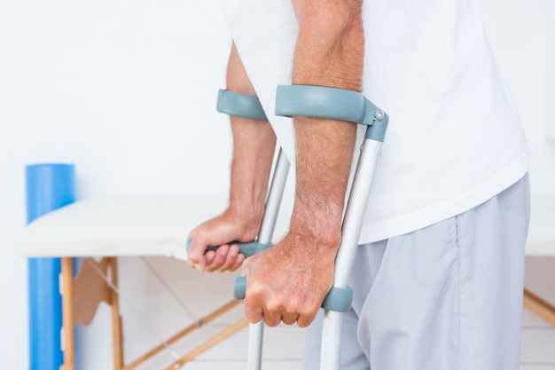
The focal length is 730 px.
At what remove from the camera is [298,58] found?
812 mm

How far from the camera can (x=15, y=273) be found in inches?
102

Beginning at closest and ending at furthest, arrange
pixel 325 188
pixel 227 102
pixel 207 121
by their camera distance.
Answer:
pixel 325 188 → pixel 227 102 → pixel 207 121

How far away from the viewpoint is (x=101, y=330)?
8.62 ft

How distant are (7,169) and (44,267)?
52cm

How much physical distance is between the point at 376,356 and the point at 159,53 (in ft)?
5.78

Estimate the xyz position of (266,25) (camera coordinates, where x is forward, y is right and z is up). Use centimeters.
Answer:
(91, -1, 20)

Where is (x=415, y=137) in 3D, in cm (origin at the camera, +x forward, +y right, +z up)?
(87, 16, 6)

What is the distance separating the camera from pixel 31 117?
99.6 inches

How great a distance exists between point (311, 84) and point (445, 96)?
18 centimetres

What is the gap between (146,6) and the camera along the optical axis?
246cm

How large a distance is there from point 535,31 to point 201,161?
1.18 m

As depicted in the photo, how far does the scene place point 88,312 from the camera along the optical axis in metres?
2.23

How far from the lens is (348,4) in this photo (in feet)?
2.60

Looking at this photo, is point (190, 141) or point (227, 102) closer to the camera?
point (227, 102)

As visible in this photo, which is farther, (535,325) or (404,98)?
(535,325)

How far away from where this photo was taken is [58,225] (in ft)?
6.11

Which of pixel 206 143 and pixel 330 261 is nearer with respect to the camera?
pixel 330 261

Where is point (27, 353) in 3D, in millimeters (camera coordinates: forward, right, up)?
(2646, -906, -610)

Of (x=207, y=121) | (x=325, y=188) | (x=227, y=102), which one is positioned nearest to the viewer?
(x=325, y=188)

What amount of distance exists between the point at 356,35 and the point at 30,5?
1.98 m

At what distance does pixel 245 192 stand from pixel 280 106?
14.6 inches

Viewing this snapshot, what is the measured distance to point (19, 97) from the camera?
2.53m
